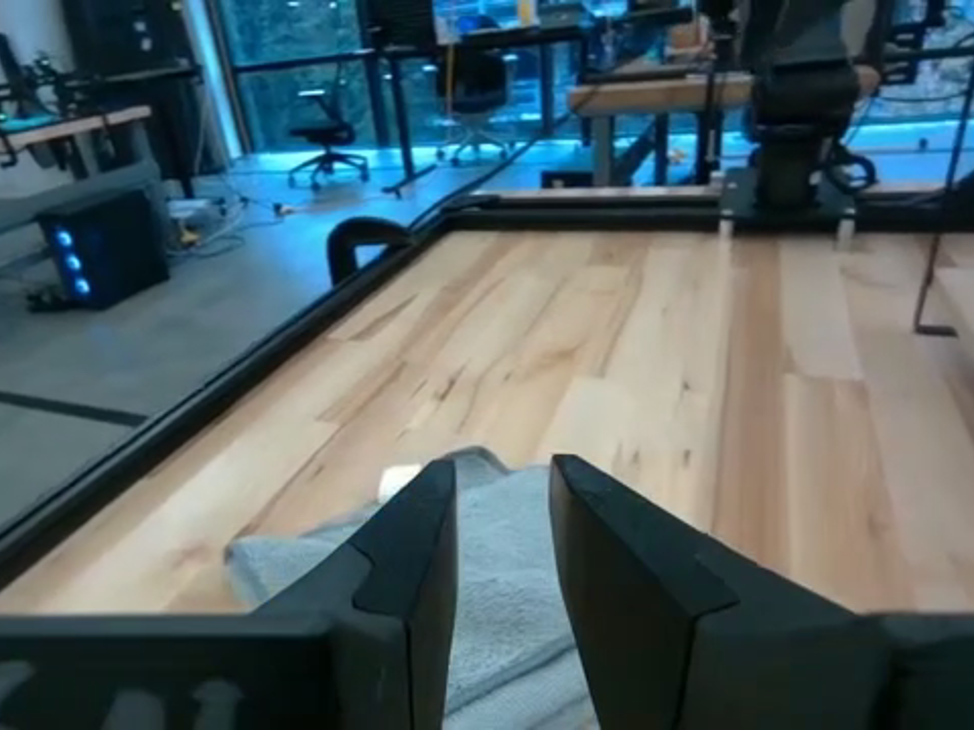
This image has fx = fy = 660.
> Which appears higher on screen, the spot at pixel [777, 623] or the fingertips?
In the picture, the fingertips appear higher than the spot at pixel [777, 623].
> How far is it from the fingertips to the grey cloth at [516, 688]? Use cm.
My estimate: 15.5cm.
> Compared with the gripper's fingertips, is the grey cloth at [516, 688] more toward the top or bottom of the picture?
The grey cloth at [516, 688] is nearer the bottom of the picture than the gripper's fingertips.
